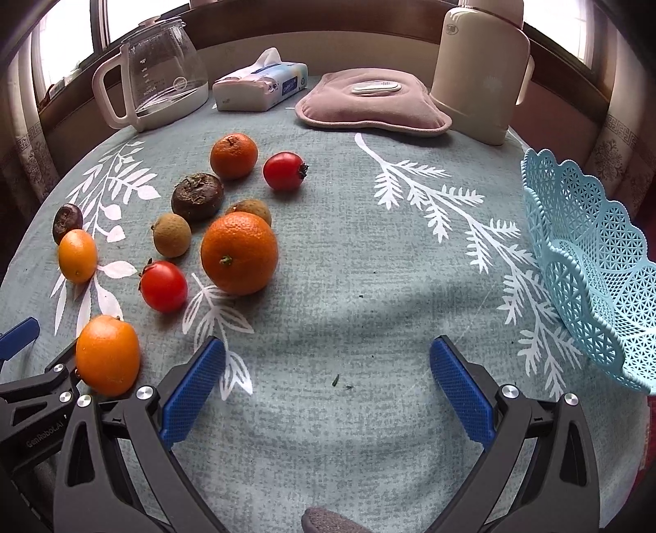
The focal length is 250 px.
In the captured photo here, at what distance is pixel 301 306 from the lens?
122mm

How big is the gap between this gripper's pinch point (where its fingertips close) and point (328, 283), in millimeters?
29

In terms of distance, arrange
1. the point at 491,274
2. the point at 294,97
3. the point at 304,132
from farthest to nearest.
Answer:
the point at 294,97 > the point at 304,132 > the point at 491,274

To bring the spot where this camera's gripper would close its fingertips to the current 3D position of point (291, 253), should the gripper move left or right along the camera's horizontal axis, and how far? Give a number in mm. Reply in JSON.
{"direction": "left", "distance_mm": 20}

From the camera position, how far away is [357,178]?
0.18m

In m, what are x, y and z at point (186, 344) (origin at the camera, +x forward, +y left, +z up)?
(0.109, 0.070, -0.038)

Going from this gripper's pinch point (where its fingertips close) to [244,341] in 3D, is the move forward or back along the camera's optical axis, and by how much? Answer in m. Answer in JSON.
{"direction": "back", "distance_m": 0.018}

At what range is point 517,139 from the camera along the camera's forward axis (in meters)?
0.28

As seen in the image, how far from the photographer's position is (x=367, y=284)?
0.13m

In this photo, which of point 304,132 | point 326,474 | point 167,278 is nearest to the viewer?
point 326,474

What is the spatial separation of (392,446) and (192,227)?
174 mm

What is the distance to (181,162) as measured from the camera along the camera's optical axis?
0.675 feet

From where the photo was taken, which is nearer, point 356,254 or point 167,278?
point 167,278

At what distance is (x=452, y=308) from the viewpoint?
12.0cm

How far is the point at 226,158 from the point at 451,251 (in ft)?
0.56

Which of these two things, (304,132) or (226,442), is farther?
(304,132)

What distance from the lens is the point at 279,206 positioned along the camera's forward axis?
16.6cm

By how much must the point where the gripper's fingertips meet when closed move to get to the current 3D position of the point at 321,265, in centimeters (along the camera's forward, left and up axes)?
(0.7, 0.3, 3.8)

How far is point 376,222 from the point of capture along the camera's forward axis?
15.4 centimetres

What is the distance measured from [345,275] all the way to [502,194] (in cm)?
17.2

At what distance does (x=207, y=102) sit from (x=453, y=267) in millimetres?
452

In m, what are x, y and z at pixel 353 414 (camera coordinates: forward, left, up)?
(0.093, -0.012, -0.061)

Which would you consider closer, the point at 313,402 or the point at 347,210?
the point at 313,402

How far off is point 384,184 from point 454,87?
0.685ft

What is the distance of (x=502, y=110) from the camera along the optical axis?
0.707 feet

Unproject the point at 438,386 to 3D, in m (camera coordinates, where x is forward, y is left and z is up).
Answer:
(0.098, -0.052, -0.054)

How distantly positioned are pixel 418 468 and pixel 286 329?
0.09 m
